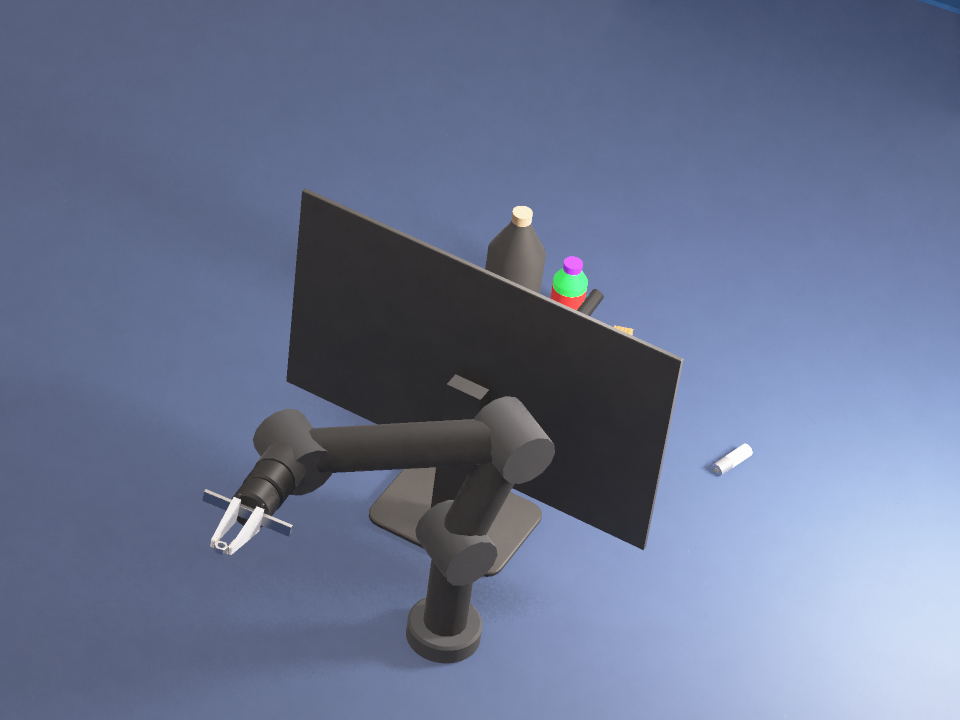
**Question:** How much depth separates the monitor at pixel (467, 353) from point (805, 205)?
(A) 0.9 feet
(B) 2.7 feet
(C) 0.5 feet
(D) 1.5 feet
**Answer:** B

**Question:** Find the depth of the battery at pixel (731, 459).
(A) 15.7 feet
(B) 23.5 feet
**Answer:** A

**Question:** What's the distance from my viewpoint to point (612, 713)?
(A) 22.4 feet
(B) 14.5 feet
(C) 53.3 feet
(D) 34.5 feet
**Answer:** B

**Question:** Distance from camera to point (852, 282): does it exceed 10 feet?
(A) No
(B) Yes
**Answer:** B

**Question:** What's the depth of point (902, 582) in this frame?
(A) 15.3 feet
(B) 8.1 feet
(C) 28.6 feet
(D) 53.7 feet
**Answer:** A

